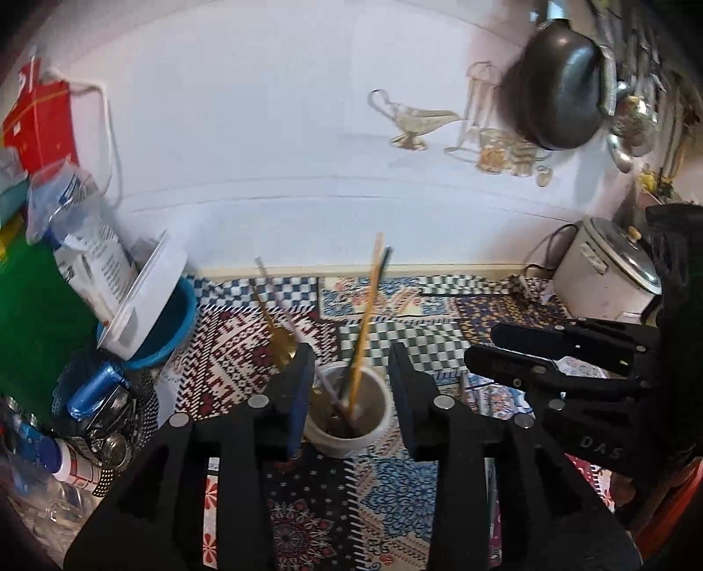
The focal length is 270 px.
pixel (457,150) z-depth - 34.0 cm
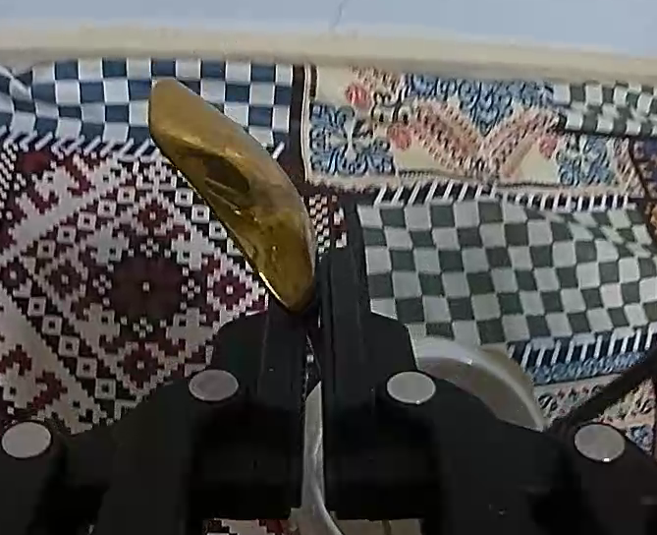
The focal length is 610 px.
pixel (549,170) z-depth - 37.9 cm
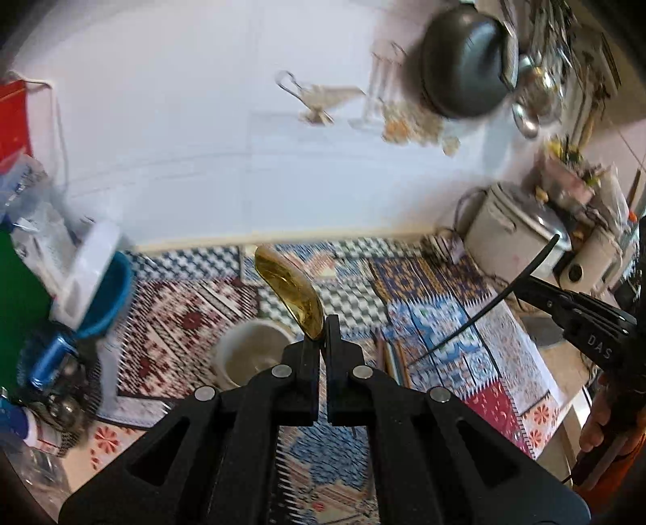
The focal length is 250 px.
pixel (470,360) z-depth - 35.2 cm
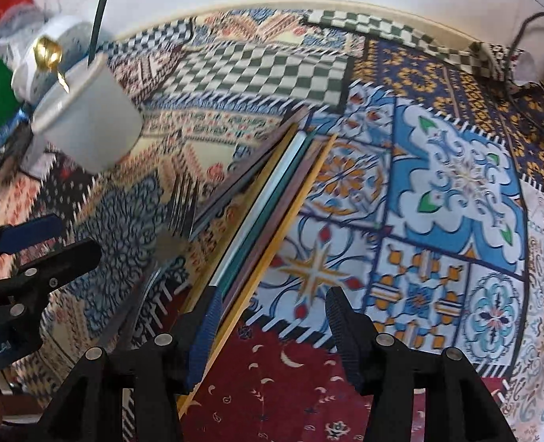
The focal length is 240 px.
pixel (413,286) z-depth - 12.1 cm
